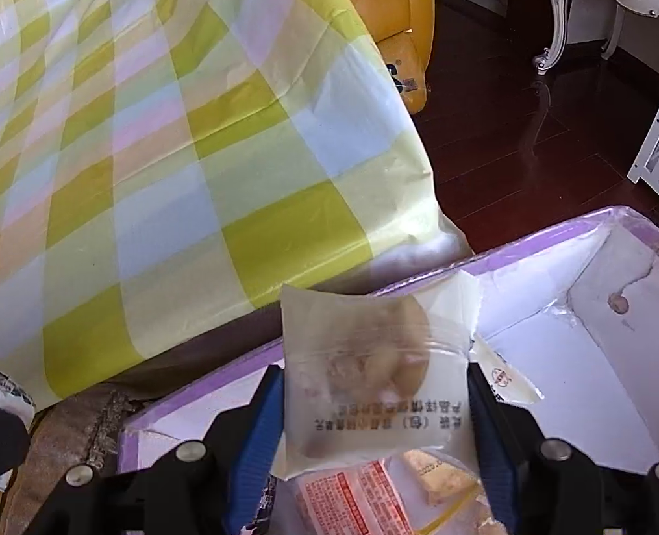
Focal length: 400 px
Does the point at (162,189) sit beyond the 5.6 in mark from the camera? Yes.
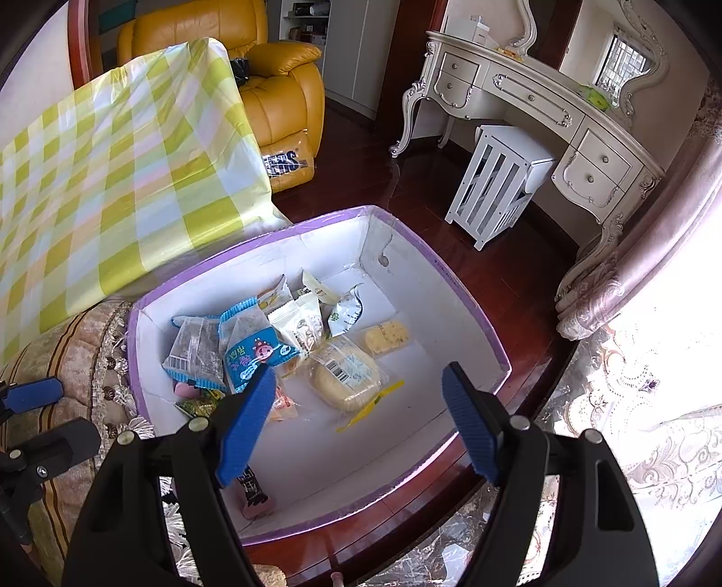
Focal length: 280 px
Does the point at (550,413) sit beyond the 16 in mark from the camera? Yes.
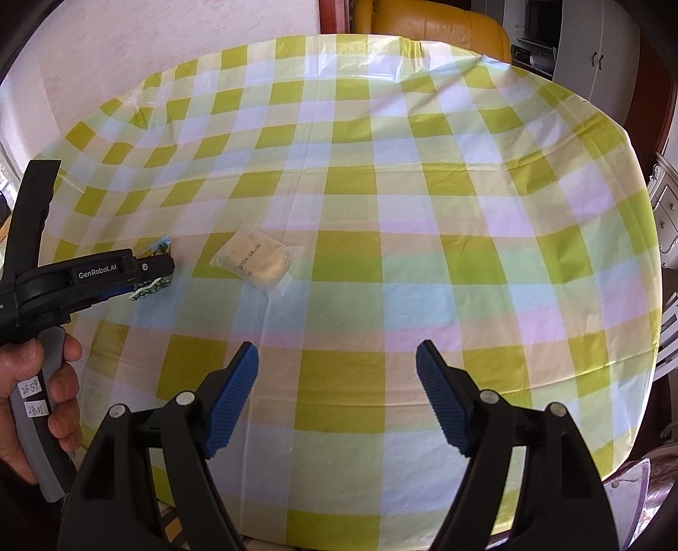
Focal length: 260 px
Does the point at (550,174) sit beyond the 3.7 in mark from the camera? Yes.
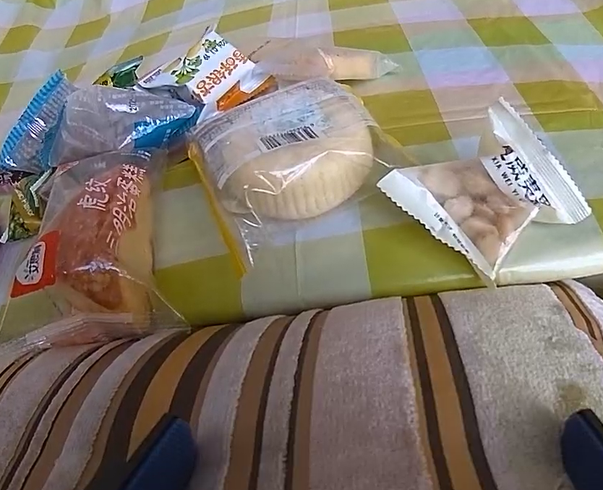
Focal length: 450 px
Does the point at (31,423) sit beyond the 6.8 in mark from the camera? No.
